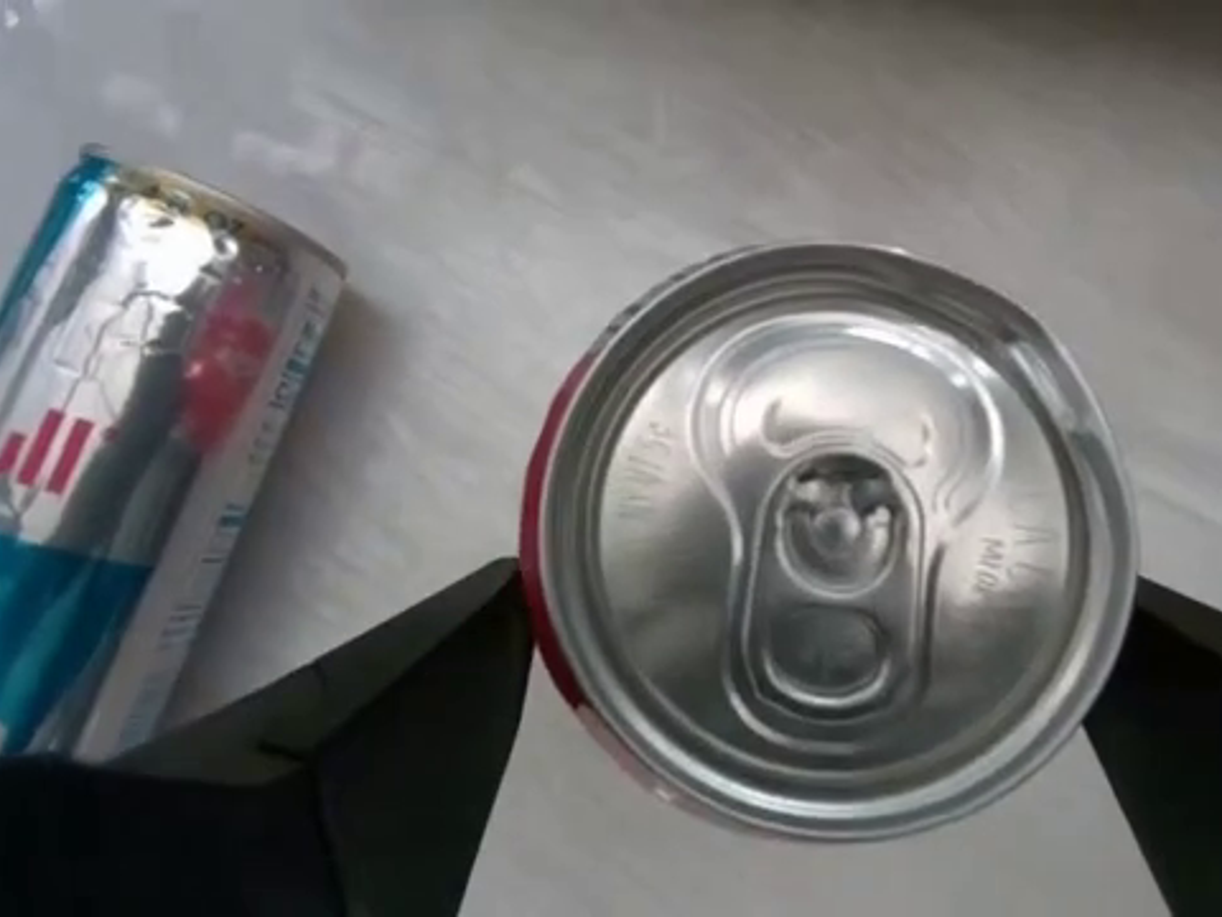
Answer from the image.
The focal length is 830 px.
Prompt: In the real world, how wide is the can at <828, 538>?
Response: 6.0 centimeters

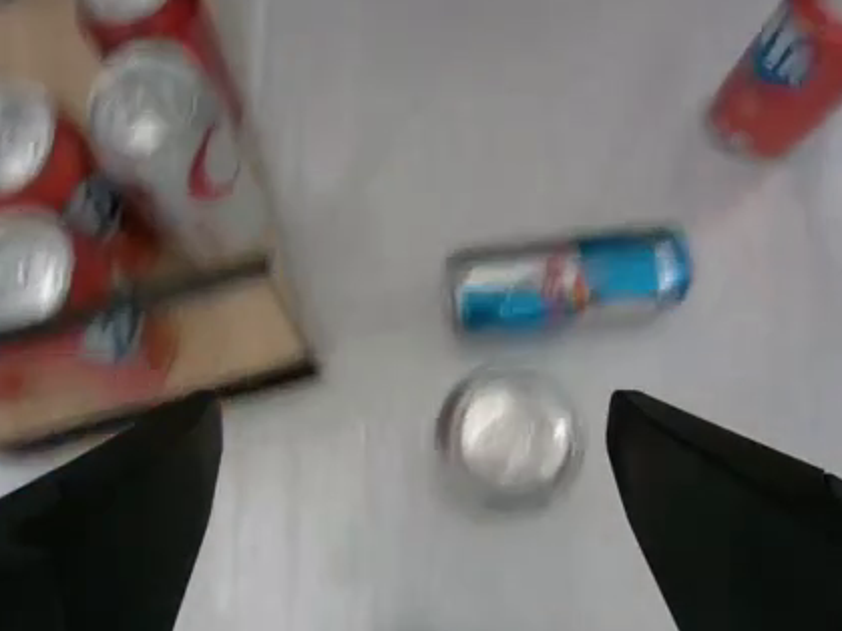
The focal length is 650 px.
Prompt: In the real world, how wide is the blue can at <537, 286>?
Response: 4.8 centimeters

